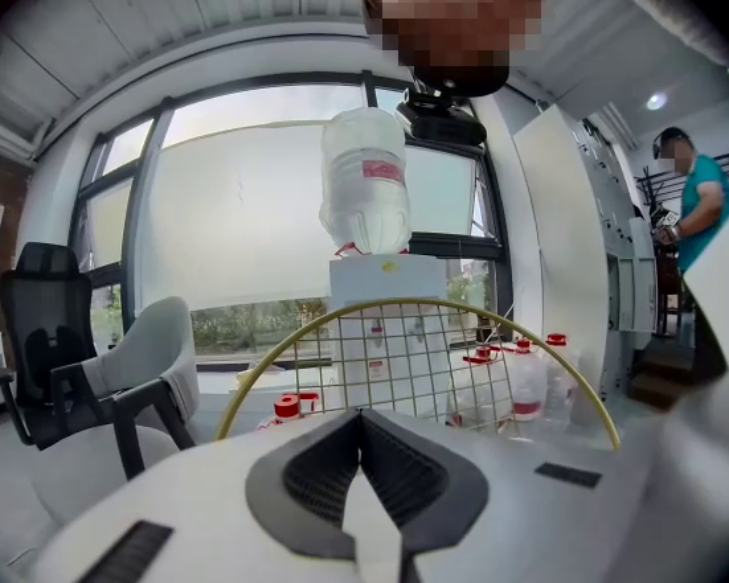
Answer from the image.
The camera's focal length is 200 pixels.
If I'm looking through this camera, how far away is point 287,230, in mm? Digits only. 1125
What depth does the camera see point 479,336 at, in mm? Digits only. 1068
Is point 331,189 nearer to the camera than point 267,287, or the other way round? point 331,189
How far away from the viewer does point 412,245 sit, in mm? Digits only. 1157
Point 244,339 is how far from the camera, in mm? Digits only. 1146
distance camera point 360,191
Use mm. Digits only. 503
